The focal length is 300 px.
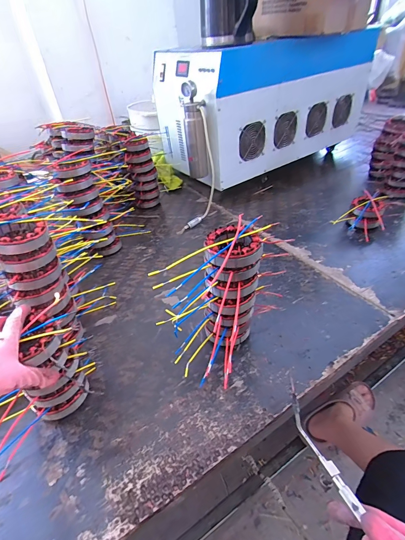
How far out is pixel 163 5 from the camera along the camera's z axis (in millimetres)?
1343

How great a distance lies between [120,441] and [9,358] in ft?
0.67

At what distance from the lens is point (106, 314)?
0.65 meters

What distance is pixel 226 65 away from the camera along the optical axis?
128.0 cm

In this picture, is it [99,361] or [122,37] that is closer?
[99,361]

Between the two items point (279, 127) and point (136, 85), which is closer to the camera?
point (279, 127)

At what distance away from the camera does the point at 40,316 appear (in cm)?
42.8

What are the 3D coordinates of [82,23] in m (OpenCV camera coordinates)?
(-0.483, -0.987, 1.187)

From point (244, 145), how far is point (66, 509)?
3.110ft

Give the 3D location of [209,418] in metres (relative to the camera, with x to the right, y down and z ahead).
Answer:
(0.012, 0.230, 0.459)

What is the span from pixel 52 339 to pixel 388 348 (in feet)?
3.85

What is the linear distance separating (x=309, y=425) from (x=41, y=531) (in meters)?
0.60

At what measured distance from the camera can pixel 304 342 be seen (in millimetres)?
555

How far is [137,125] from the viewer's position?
4.116 feet

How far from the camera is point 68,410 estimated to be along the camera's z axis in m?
0.47

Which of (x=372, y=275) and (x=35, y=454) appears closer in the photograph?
(x=35, y=454)

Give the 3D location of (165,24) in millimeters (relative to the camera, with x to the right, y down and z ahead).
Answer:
(-177, -1153, 1394)

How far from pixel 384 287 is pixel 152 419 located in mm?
534

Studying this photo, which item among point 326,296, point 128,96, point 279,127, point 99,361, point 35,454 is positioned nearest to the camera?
point 35,454

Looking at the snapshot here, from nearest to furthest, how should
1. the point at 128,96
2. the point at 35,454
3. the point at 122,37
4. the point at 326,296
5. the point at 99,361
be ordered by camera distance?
1. the point at 35,454
2. the point at 99,361
3. the point at 326,296
4. the point at 122,37
5. the point at 128,96

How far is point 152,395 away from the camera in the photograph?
49.5 cm

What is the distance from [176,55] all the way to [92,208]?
56.8cm

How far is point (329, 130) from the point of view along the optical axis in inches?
44.86
